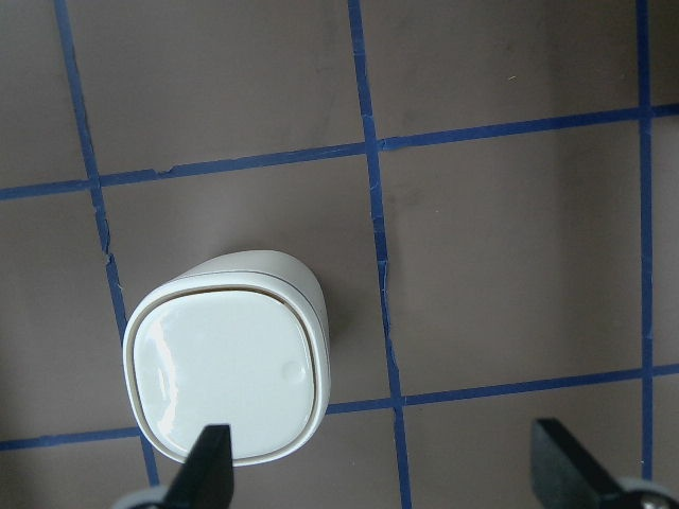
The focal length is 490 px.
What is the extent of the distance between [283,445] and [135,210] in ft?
0.798

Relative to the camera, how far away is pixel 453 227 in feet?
1.433

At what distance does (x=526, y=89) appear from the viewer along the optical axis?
41.6 cm

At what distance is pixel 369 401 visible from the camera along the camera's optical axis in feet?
1.525

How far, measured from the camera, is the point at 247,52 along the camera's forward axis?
0.408 metres

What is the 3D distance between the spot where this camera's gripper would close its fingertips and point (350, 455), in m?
0.344

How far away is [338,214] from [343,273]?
0.174ft

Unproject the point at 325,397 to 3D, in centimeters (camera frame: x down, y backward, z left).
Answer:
(9.7, -32.5, 1.4)

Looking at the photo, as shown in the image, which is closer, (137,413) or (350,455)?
(137,413)

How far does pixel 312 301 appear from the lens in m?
0.366

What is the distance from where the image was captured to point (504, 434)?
0.472 m

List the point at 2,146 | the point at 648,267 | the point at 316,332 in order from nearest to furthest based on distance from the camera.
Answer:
the point at 316,332 < the point at 2,146 < the point at 648,267

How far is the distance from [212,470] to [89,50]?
0.401 metres

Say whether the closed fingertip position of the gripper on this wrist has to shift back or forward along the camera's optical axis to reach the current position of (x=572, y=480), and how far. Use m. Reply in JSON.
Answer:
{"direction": "back", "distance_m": 0.041}

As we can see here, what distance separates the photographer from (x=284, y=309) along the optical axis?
11.90 inches

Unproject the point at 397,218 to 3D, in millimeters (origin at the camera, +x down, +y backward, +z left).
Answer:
(-29, -435, -46)

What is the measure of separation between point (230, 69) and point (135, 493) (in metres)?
0.412

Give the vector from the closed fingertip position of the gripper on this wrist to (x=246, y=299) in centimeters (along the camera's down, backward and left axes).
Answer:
(-3.1, -14.0, 7.1)

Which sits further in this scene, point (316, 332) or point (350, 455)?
point (350, 455)

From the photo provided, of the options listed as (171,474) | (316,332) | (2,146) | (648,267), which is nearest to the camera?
(316,332)

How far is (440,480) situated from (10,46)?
547mm

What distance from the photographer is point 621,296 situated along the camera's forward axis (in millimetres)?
449

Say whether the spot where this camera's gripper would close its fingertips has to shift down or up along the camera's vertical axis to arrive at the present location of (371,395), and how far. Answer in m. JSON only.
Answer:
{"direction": "down", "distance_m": 0.076}

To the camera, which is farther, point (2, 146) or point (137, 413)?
point (2, 146)

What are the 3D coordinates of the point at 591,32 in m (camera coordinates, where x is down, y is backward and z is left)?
(-0.183, -0.408, -0.205)

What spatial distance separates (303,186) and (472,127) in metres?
0.154

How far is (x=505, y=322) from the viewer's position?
1.485 ft
